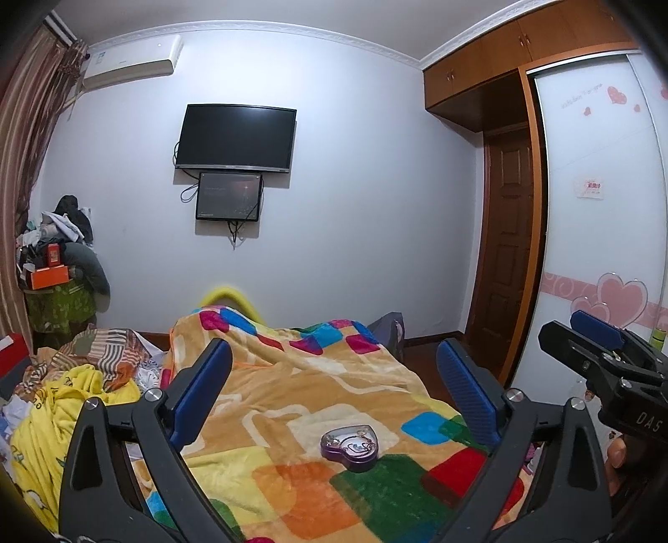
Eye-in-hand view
[request] What's the distance to the patchwork blanket at (292, 401) from the camera position?
(1) 294 mm
(2) 102 mm
(3) 173 mm
(4) 498 mm
[reply] 4
[request] What is the distance between the camera and the point at (176, 397)?
(1) 101 mm
(2) 50 mm
(3) 145 mm
(4) 71 mm
[reply] 4
[request] Quick one: the point at (272, 399) or the point at (264, 343), which is farther out from the camera?
(1) the point at (264, 343)
(2) the point at (272, 399)
[reply] 1
[request] Say the depth of the point at (316, 150).
(1) 805 mm
(2) 1589 mm
[reply] 2
[request] What distance is the point at (329, 99) from the camera at?
(1) 1033 mm
(2) 1541 mm
(3) 2300 mm
[reply] 2
[request] From the camera, how far is the point at (373, 192)?
(1) 830 mm
(2) 1769 mm
[reply] 2
